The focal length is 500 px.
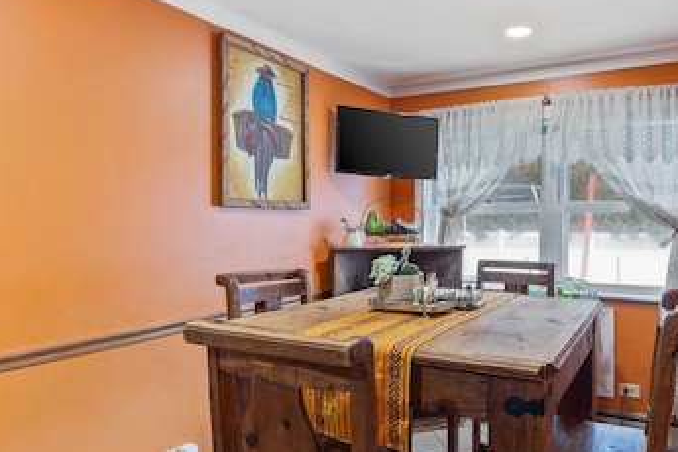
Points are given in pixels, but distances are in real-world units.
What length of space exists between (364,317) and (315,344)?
770 mm

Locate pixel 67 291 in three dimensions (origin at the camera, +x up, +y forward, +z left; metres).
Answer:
(-0.25, 2.11, 0.98)

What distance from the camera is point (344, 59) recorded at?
342cm

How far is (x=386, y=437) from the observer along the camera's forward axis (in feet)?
3.97

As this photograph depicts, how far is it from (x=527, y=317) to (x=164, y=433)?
172cm

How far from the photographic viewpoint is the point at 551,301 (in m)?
1.89

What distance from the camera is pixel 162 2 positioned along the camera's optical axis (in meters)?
2.46

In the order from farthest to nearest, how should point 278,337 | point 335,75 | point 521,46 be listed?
point 335,75
point 521,46
point 278,337

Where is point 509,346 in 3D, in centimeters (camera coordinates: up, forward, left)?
(-31, 123, -45)

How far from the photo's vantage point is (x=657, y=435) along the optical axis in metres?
1.12

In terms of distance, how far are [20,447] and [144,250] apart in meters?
0.81

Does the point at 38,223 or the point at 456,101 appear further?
the point at 456,101

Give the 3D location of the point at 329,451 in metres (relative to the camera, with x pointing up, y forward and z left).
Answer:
(-0.65, 1.46, 0.01)

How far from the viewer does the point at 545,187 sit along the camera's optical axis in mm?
3316

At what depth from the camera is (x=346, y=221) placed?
361 cm

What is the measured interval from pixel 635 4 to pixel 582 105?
0.85 metres

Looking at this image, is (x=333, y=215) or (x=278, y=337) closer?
(x=278, y=337)

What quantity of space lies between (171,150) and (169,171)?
100mm

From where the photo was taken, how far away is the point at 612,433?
148cm

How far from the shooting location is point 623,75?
9.66ft

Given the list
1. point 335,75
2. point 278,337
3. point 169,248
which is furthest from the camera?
point 335,75

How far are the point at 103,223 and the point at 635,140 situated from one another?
2878 mm
